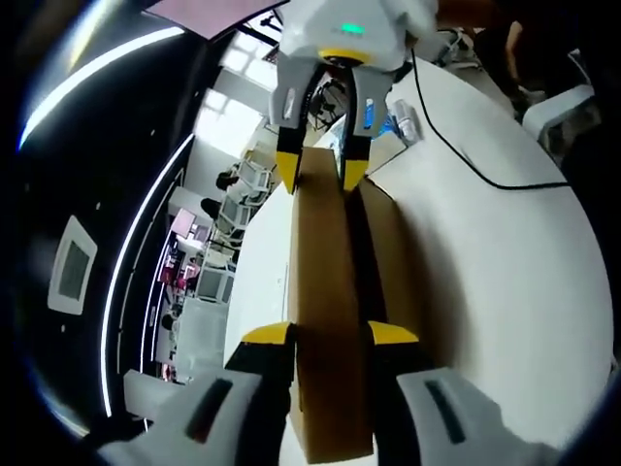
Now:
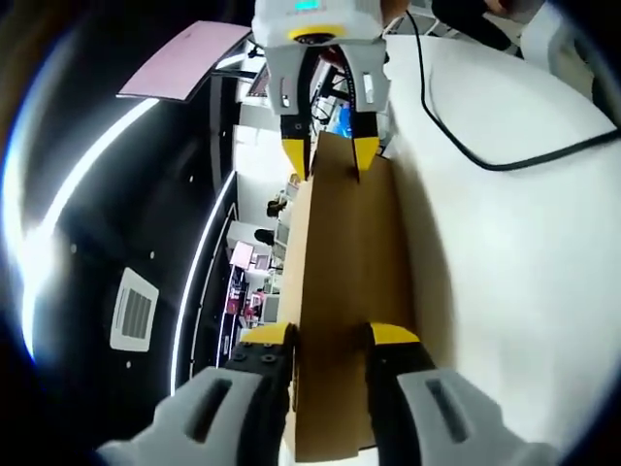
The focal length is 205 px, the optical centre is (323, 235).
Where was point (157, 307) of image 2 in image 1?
[94, 265]
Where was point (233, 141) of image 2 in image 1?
[201, 104]
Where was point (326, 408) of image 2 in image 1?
on the gripper
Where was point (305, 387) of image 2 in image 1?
on the gripper
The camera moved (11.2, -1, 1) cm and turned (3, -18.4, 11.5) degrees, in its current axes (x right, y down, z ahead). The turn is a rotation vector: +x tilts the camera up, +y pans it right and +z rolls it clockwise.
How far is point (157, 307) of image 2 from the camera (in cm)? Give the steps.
In image 1: (94, 265)
Lens distortion: too large to triangulate
Depth ≈ 222.2 cm
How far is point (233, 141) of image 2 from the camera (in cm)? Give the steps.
In image 1: (201, 104)
Lens distortion: too large to triangulate
Depth ≈ 437.9 cm
